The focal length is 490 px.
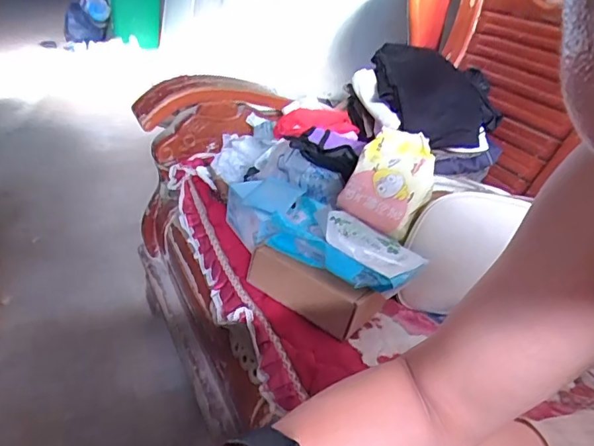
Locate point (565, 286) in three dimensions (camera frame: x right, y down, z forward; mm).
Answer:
(142, 33, 261)

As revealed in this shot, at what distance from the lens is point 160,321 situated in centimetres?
122.5

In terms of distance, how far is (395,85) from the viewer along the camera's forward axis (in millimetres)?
998

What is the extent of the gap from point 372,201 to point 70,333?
0.787 m

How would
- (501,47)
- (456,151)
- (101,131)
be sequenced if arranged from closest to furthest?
(456,151) < (501,47) < (101,131)

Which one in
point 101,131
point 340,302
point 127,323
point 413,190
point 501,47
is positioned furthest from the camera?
point 101,131

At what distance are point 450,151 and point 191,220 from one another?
512 mm

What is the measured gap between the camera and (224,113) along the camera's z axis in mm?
1090

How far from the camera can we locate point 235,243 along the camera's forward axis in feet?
2.809

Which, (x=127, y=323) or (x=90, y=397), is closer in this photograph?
(x=90, y=397)

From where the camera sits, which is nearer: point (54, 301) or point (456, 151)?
point (456, 151)

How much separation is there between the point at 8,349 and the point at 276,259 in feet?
2.420

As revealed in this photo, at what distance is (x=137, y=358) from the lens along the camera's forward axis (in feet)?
3.716

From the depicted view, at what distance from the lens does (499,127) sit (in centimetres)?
96.2

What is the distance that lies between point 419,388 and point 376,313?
41.5 cm

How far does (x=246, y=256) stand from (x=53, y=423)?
1.665 ft

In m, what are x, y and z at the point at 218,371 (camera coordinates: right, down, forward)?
(-0.128, 0.243, 0.810)

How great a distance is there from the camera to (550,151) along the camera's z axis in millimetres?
907

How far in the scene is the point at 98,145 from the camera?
2132 millimetres

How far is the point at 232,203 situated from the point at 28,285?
0.694 meters

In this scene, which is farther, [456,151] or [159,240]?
[159,240]

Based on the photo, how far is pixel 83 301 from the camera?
52.95 inches

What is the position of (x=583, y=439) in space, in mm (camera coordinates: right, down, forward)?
(250, 189, 432)
